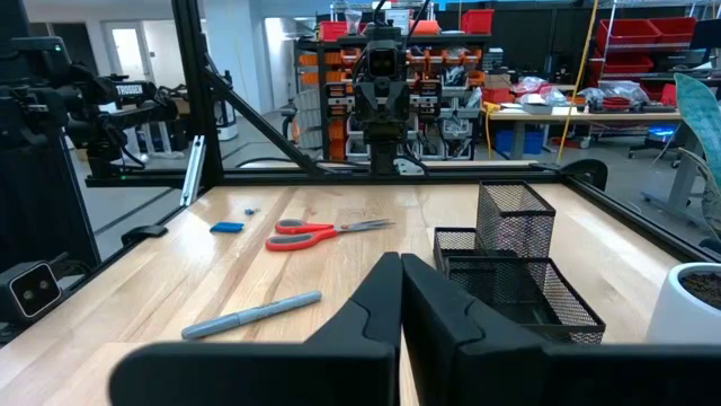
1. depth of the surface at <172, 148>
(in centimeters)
I'd say 453.5 centimeters.
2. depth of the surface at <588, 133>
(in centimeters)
I'd say 436.8 centimeters.
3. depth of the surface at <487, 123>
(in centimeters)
I'd say 229.0 centimeters.
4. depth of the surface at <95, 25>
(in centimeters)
I'd say 453.7 centimeters.
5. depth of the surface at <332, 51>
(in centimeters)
I'd say 245.3 centimeters.
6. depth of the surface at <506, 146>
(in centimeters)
I'd say 332.4 centimeters.
